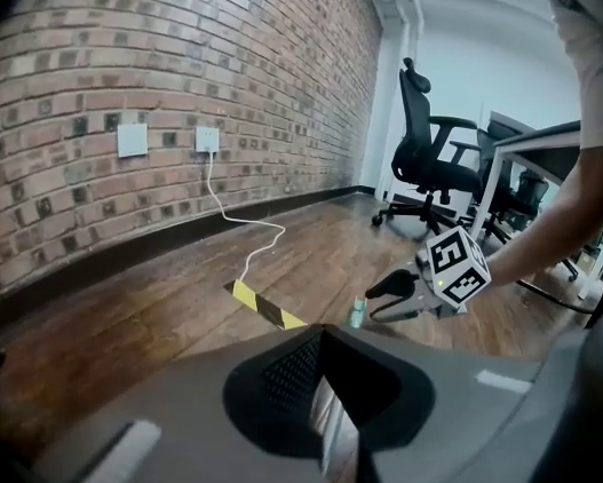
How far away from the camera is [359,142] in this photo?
1.739 meters

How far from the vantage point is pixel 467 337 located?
29.8 cm

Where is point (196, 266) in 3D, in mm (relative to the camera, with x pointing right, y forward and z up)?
(-337, 514, -78)

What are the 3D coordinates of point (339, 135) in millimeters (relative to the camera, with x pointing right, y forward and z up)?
(307, 1317, 911)

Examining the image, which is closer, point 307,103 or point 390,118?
point 307,103

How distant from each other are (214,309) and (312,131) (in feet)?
3.677

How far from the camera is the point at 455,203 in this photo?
1555mm

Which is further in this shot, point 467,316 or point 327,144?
point 327,144

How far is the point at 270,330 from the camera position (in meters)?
0.347

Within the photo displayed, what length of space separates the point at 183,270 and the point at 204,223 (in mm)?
231

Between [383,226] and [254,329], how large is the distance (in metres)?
0.980

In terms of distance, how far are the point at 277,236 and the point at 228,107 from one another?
560 millimetres

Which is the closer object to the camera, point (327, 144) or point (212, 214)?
point (212, 214)

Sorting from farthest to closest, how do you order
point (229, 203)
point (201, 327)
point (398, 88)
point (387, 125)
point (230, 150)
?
point (387, 125), point (398, 88), point (229, 203), point (230, 150), point (201, 327)

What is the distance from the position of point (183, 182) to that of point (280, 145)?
53.1 centimetres

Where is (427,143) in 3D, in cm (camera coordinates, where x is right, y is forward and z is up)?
(85.7, 91.6, 68.8)

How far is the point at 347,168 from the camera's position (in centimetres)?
168.5

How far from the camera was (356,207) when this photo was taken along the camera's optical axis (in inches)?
54.32

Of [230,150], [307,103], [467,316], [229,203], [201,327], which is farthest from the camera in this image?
[307,103]

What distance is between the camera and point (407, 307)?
22.7cm

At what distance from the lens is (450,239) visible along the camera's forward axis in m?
0.194

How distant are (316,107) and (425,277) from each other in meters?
1.181

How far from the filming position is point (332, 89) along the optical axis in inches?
39.29
